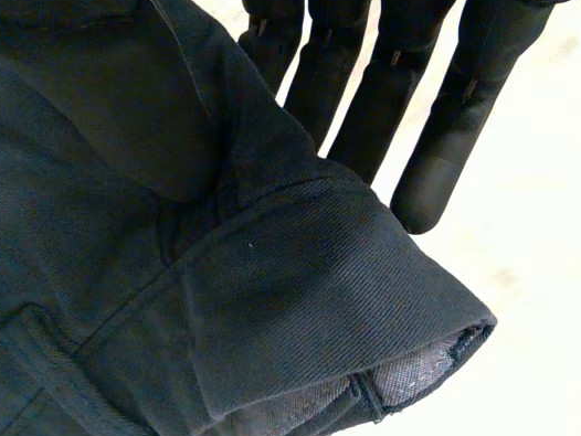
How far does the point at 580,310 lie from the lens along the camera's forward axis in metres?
0.574

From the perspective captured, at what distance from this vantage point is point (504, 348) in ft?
2.056

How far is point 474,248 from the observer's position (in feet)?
2.056

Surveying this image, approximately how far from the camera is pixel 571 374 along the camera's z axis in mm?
590

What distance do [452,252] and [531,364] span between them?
0.188 meters

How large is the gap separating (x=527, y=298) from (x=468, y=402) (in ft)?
0.619

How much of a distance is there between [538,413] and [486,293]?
0.183m

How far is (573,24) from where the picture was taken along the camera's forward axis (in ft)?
1.748

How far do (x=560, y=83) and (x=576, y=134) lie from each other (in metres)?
0.066

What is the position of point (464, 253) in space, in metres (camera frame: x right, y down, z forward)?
(0.252, 0.051, 0.634)

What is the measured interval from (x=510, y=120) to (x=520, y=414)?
418 millimetres

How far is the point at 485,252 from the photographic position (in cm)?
62.0

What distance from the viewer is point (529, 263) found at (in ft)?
1.951

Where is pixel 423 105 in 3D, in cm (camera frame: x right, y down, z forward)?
(19.2, -16.3, 63.1)

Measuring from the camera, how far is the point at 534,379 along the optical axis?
2.012ft

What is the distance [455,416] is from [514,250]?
0.875 ft

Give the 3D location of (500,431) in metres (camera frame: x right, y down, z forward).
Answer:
(0.312, 0.316, 0.646)

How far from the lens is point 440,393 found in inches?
26.19
